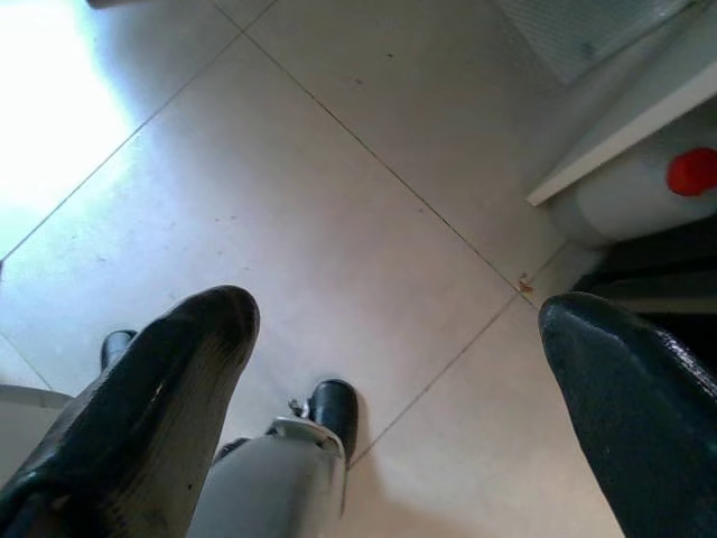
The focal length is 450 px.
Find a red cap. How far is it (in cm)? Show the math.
Location: (696, 172)
Edge pixels: (691, 150), (691, 195)
Size in pixels = 195 - 150 = 45 px
Actual size: about 4.4 cm
Distance = focal length * actual size / size in pixels = 450 * 4.4 / 45 = 44.0 cm
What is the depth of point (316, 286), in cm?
65.9
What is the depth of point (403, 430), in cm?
64.8
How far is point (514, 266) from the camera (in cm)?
66.9
